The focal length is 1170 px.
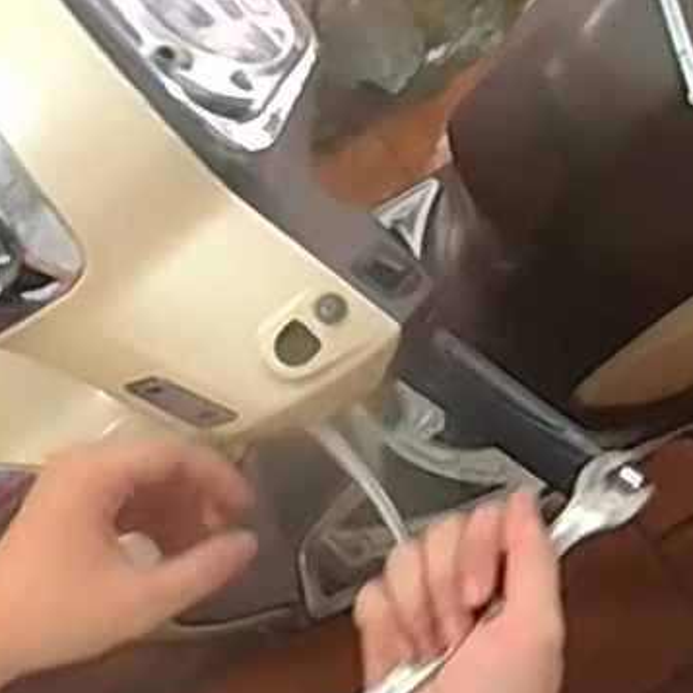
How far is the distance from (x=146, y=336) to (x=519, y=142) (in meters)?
0.489

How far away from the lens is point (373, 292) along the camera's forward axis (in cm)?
53.2

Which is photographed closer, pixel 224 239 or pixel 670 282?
pixel 224 239

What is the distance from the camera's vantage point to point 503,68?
93.1 centimetres

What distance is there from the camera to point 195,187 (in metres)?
0.529

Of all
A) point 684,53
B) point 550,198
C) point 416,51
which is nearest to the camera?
point 684,53

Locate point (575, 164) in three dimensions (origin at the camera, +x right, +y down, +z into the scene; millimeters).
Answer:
(184, -146, 939)

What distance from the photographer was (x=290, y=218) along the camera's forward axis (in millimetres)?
531

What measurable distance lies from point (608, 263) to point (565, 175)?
110mm

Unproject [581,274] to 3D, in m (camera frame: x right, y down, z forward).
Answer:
(0.207, -0.064, 1.035)

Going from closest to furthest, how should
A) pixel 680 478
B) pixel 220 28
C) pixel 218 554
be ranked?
pixel 218 554, pixel 220 28, pixel 680 478

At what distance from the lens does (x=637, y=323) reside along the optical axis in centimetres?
107.5

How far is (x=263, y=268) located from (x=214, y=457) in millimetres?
88

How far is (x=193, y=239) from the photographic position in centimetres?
53.2

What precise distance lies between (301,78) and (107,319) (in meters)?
0.154

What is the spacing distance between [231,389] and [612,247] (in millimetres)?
552

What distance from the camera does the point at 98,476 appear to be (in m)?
0.499

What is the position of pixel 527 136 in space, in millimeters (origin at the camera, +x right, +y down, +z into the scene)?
(146, -169, 944)

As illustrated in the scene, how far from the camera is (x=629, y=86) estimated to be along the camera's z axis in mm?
886

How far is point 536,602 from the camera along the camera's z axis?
17.99 inches

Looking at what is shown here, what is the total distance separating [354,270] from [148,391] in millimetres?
118

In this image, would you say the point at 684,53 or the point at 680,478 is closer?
the point at 684,53

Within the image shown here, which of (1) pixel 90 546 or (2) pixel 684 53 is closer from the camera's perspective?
(1) pixel 90 546
